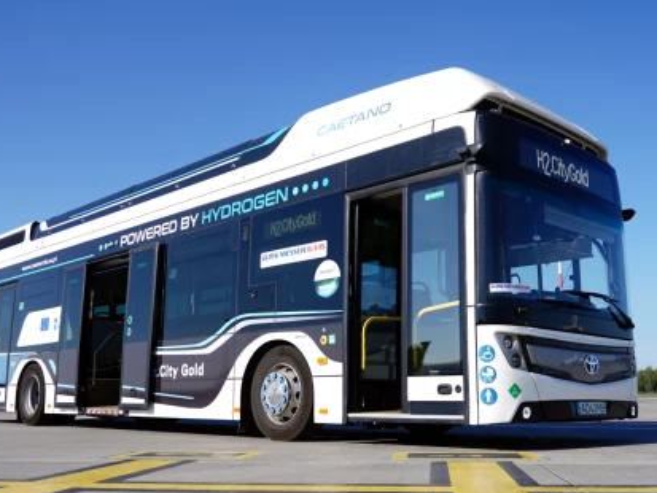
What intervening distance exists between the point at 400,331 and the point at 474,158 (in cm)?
197

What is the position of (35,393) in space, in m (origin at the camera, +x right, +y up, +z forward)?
(-5.10, -2.57, 13.17)

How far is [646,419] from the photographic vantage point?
14631 millimetres

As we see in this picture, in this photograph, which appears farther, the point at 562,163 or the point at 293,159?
the point at 293,159

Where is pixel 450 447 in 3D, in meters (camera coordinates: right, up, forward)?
(1.21, -1.99, 7.35)

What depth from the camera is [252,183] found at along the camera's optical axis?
959 centimetres

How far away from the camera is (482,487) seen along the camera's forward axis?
428 centimetres

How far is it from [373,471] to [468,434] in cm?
473

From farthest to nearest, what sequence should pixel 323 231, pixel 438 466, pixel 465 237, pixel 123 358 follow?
1. pixel 123 358
2. pixel 323 231
3. pixel 465 237
4. pixel 438 466

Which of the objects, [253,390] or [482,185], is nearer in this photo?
[482,185]

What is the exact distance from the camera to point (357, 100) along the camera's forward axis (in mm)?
8407

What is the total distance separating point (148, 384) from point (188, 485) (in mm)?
6130

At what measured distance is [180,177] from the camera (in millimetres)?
11056

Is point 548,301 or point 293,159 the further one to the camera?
point 293,159

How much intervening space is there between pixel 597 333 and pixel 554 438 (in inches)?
79.1

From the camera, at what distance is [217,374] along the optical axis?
9.21m

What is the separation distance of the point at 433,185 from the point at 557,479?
329 cm

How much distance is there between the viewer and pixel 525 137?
7261mm

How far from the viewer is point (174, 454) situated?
22.2 ft

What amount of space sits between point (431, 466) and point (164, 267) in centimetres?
620

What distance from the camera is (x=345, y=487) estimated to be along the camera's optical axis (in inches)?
170

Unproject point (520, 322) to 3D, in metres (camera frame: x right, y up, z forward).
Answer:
(1.71, -0.67, 6.62)

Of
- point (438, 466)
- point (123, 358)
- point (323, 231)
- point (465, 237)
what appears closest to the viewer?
point (438, 466)
